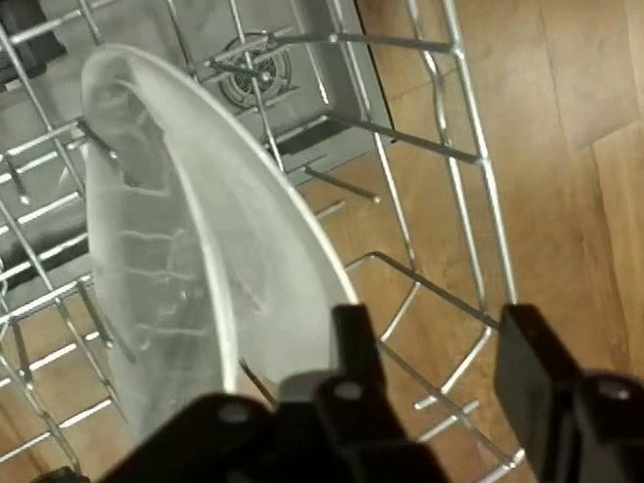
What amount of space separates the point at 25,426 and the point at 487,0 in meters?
0.905

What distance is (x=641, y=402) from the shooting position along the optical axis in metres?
0.125

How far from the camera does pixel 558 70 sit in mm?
1258

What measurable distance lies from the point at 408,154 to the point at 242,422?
1106 mm

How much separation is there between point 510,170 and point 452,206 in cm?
11.5

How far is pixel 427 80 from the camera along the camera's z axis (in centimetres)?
117.4

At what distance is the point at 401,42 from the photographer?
369 mm

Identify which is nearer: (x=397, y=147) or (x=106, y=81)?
(x=106, y=81)

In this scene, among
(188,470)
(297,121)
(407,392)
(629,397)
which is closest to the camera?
(188,470)

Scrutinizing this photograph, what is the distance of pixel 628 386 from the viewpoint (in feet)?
0.424

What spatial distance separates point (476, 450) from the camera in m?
1.444

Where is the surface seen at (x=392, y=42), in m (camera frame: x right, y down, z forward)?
(0.033, -0.093, 0.374)

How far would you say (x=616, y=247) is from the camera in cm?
142.0

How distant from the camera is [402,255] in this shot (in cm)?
125.4

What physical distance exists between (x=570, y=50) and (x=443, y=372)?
1.842ft

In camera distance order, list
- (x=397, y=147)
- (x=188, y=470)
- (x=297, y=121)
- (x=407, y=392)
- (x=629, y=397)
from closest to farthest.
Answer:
(x=188, y=470), (x=629, y=397), (x=297, y=121), (x=397, y=147), (x=407, y=392)

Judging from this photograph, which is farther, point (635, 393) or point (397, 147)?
point (397, 147)

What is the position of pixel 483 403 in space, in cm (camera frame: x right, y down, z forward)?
(29.1, 29.2, 141.1)

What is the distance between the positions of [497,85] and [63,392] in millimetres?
789

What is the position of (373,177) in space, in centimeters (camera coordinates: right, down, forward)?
(7.5, -9.4, 117.1)

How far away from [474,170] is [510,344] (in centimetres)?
110.6

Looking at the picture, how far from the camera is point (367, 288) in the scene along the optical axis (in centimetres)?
124.2
